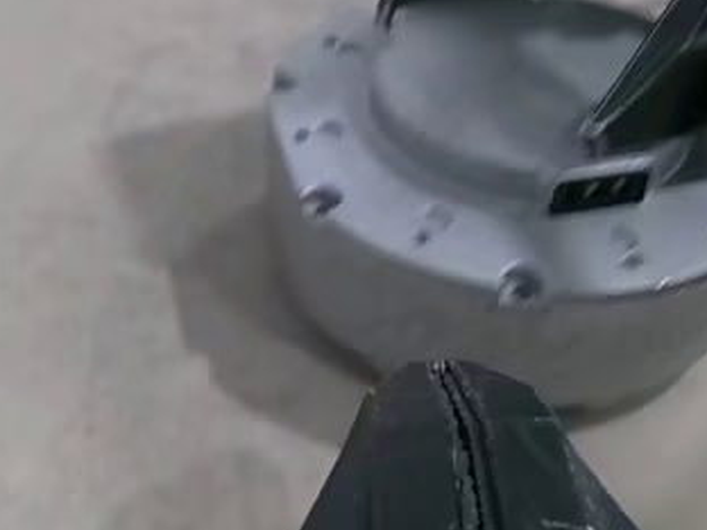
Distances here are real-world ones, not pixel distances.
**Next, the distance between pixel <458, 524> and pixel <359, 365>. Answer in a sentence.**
The straight-line distance between pixel <458, 524> and pixel <359, 365> is 89mm.

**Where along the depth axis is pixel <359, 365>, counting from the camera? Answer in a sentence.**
Along the camera's viewing axis, pixel <359, 365> is 155mm out.

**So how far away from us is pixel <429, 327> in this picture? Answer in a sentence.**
The distance between the lens and pixel <429, 327> is 137mm.

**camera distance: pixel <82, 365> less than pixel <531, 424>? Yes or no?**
No.

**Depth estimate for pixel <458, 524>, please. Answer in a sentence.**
The camera is separated from pixel <458, 524> by 66mm.

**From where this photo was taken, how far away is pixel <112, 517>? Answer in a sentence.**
The z-distance from the camera to pixel <112, 517> is 127mm.

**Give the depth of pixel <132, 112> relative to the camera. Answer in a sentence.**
Relative to the camera, pixel <132, 112> sits at a depth of 204mm.

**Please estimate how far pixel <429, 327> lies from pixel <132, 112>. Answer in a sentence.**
From pixel <429, 327> to pixel <132, 112> it is 101mm.

